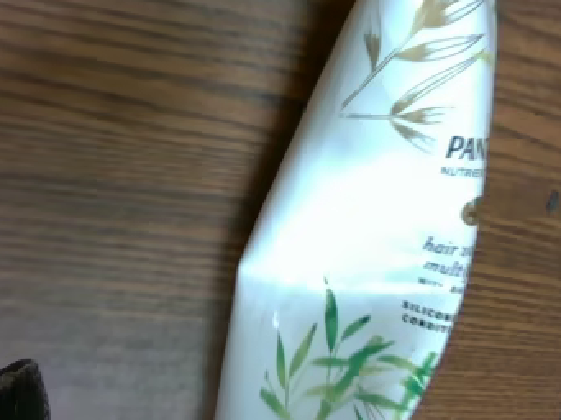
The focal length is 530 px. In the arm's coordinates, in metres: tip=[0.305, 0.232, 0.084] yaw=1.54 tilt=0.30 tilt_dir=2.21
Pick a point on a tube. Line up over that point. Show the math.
Tube: at (356, 261)
Where the gripper would land: (257, 278)
Offset right in the picture ≈ 0.024 m
Offset up in the picture ≈ 0.008 m
Picture right, in the arm's axes = (cos(yaw), sin(yaw)) = (cos(1.54), sin(1.54)) = (0.031, 1.000)
Picture up, in the arm's axes = (-sin(yaw), cos(yaw)) = (-1.000, 0.031)
Move = offset right × picture right + offset up × picture up = 0.024 × (0.031, 1.000) + 0.008 × (-1.000, 0.031) = (-0.007, 0.024) m
Goal = tip + move = (0.305, 0.232) + (-0.007, 0.024) = (0.298, 0.256) m
Length of the move = √((-0.007)² + 0.024²) = 0.025 m
Lined up already (within 0.02 m)? 0.025 ≥ 0.02, so no
